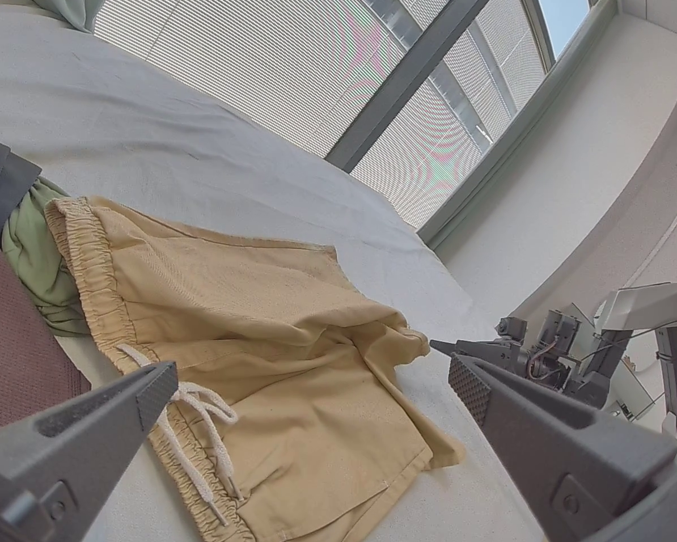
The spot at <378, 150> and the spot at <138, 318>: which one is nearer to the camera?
spot at <138, 318>

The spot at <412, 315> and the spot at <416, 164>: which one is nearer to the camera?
spot at <412, 315>

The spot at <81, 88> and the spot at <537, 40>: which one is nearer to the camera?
spot at <81, 88>

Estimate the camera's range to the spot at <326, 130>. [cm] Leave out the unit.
139

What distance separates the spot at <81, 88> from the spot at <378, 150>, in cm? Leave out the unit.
142

